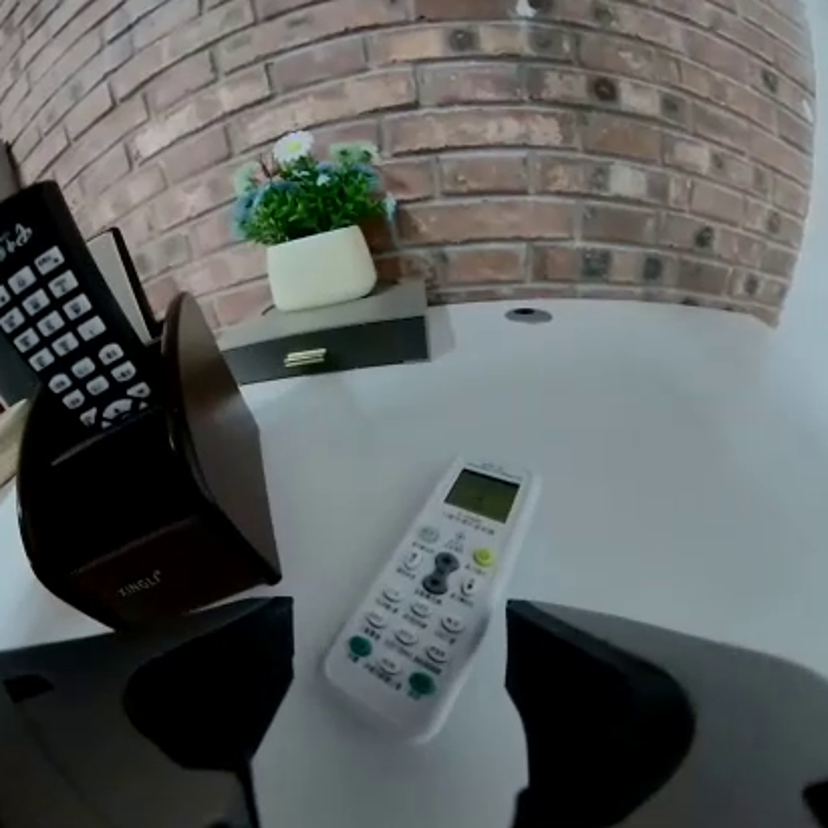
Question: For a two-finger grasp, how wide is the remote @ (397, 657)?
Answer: 4.5 cm

